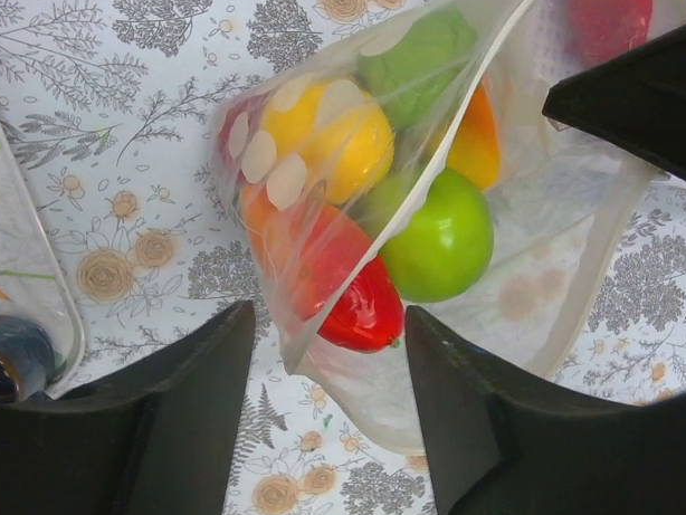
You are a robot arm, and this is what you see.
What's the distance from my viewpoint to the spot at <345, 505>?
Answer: Maybe 40.3cm.
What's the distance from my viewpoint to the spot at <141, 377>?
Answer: Maybe 8.2cm.
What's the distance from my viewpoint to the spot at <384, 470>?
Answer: Maybe 41.1cm.
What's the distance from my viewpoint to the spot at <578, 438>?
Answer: Maybe 4.7cm.
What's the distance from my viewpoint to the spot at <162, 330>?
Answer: Maybe 34.1cm.
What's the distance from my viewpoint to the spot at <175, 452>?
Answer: Maybe 7.7cm.
